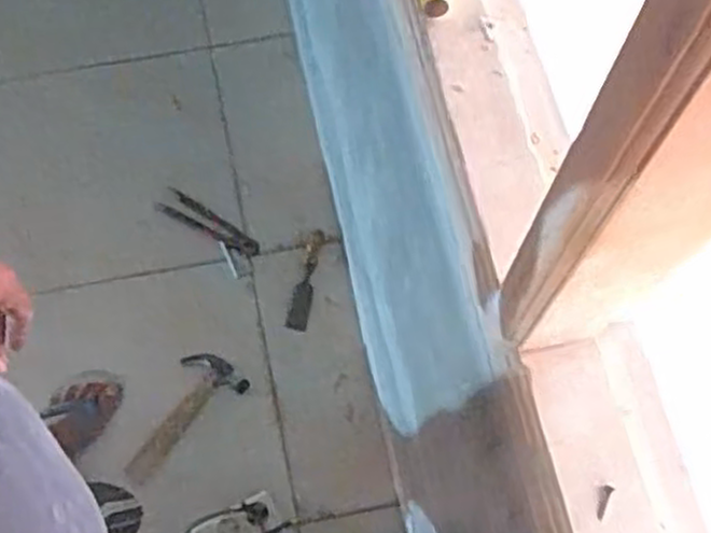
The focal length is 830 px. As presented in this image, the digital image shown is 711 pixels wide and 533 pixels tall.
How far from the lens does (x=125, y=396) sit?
144.2 cm

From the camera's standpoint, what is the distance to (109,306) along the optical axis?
1.528 meters

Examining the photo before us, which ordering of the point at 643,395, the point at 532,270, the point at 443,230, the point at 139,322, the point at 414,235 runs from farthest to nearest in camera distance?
the point at 139,322, the point at 414,235, the point at 443,230, the point at 643,395, the point at 532,270

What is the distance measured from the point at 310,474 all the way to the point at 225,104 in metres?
0.797

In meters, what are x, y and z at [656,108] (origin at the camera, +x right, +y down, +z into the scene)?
(0.124, -0.065, 0.354)

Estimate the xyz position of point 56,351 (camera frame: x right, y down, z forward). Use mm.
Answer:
(-542, 154, 1480)

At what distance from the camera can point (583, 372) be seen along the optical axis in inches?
23.79

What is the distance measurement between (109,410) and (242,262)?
36.3 cm

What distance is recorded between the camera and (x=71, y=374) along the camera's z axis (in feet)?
4.792

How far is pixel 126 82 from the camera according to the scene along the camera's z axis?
179.5 centimetres

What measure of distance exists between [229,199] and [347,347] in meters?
0.398

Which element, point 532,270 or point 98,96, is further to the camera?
point 98,96

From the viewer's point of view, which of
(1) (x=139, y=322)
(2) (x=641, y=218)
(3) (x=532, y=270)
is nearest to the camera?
(2) (x=641, y=218)

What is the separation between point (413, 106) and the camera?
0.826 m

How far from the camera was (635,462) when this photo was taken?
584 millimetres

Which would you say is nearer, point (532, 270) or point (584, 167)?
point (584, 167)

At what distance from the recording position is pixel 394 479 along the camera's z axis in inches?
55.03

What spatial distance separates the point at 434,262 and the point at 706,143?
510 millimetres

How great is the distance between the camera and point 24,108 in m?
1.807

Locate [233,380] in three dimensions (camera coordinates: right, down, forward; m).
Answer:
(-0.215, 0.201, 1.454)

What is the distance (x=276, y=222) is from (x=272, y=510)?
535 millimetres

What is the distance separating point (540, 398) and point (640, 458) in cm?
7.7

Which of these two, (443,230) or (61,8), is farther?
(61,8)
